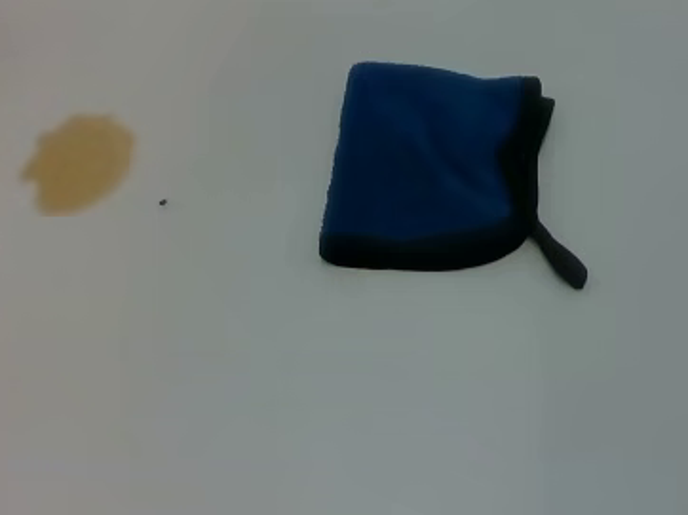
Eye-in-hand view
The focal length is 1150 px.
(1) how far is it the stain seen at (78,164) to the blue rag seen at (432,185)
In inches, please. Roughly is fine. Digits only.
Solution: 7
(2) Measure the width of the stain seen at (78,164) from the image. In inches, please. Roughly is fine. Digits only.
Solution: 2
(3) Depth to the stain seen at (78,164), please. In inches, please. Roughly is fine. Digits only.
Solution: 24
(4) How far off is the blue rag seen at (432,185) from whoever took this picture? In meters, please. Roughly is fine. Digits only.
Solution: 0.58
